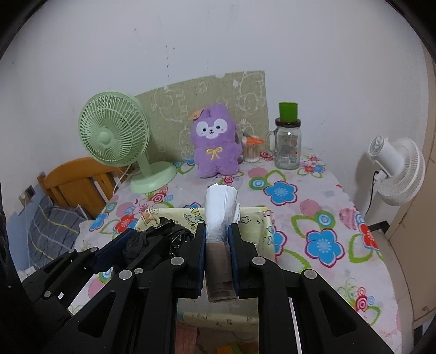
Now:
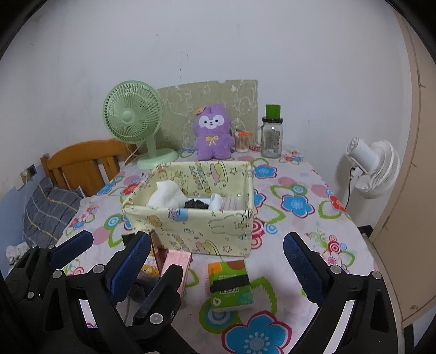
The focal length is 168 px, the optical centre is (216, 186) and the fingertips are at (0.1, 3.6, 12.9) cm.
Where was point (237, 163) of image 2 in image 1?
[251, 210]
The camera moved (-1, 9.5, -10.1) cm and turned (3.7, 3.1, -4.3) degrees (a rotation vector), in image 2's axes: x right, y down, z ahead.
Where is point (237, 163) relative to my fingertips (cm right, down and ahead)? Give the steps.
Same point in image 1: (251, 210)
Lens distortion: small
Corrected for the turn = (251, 210) rotated by (-3.7, -3.1, 4.3) degrees = (240, 223)
Shift in y = 223 - 163 = 60 px
Pixels from centre = 223 - 186 = 37 px
Depth = (focal length × move down - pixels from centre × move ahead) / shift = (168 × 9.5 - 37 × (-10.1)) / 60 = (1596 - (-373.7)) / 60 = 1969.7 / 60 = 32.8 cm
Right of the camera = (x - centre x) × depth / focal length = (237 - 216) × 32.8 / 168 = 4.1 cm
Down from the camera = (y - centre y) × depth / focal length = (163 - 186) × 32.8 / 168 = -4.5 cm
Offset = (right, down, depth) - fingertips = (4.1, -4.5, 32.8) - (0.1, 3.6, 12.9) = (4.0, -8.1, 19.9) cm
Between the fingers? no
